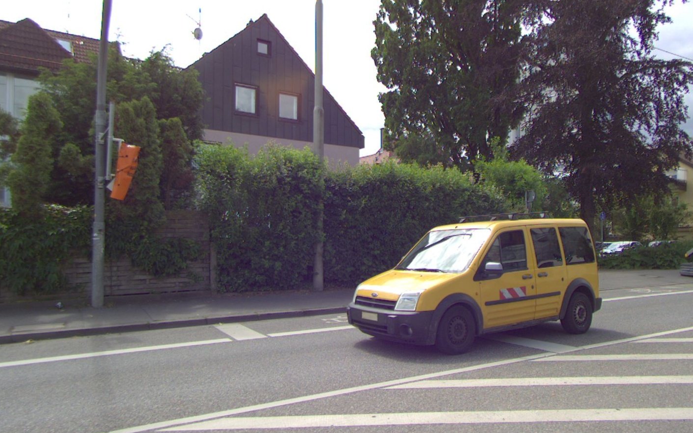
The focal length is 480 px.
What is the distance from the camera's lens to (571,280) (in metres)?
7.67

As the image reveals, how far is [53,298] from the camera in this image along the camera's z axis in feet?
31.8

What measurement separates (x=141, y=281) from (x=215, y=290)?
1.67 meters

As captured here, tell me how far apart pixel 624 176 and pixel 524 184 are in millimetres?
10552

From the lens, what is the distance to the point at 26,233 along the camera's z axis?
940 cm

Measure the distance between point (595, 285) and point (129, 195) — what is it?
9.26 meters

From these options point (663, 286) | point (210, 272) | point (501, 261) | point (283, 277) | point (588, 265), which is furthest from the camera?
point (663, 286)

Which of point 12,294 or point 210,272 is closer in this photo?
point 12,294

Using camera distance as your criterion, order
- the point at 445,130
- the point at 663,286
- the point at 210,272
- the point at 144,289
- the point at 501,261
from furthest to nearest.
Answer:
the point at 445,130, the point at 663,286, the point at 210,272, the point at 144,289, the point at 501,261

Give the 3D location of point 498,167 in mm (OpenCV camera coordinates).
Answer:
(5558, -1722, 17912)

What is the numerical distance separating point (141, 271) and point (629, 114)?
24532mm

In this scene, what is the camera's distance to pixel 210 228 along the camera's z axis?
35.6 ft

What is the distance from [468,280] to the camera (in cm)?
650

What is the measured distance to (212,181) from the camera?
11.2 meters

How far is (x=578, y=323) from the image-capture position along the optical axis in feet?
26.3

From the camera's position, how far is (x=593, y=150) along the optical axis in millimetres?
26396

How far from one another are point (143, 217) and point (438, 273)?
6.88m

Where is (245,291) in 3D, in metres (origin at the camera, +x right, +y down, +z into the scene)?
(-2.41, 1.72, 11.39)

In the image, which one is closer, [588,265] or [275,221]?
[588,265]

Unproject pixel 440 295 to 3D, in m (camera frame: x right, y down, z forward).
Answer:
(1.24, 1.00, 6.42)

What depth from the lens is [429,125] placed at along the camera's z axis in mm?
32501

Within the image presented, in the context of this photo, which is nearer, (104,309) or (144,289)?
(104,309)

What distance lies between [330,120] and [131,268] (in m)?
16.1
